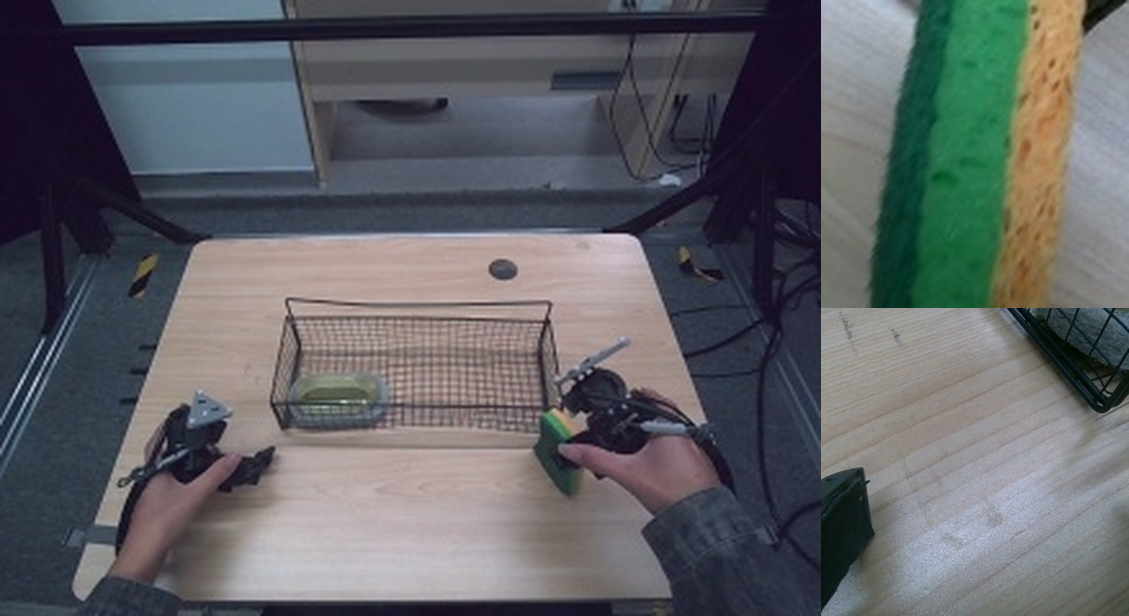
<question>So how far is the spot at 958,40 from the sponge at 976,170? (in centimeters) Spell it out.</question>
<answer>Two centimetres</answer>
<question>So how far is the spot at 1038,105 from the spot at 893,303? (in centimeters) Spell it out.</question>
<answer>Four centimetres</answer>
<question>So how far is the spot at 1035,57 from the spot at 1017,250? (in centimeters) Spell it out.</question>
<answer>Three centimetres</answer>
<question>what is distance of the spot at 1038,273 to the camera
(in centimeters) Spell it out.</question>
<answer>Ten centimetres</answer>
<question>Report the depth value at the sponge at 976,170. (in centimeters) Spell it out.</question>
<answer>Nine centimetres</answer>
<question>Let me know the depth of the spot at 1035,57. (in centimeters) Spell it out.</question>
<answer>Ten centimetres</answer>
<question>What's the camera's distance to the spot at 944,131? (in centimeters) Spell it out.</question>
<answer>Nine centimetres</answer>
